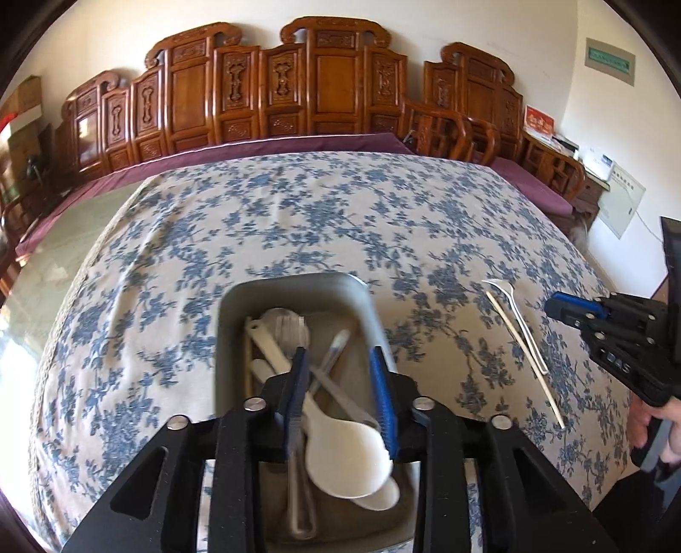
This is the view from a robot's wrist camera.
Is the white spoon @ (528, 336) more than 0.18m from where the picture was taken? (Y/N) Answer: Y.
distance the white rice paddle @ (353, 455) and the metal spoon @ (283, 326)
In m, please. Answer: 0.121
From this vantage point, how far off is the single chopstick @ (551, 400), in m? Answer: 0.188
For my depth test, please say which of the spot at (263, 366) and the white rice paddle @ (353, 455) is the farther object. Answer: spot at (263, 366)
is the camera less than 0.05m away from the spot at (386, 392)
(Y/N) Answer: N.
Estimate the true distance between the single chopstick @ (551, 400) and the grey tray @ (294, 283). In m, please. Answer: 0.288
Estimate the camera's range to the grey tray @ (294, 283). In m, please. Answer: 0.220
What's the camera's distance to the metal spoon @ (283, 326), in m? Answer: 0.219
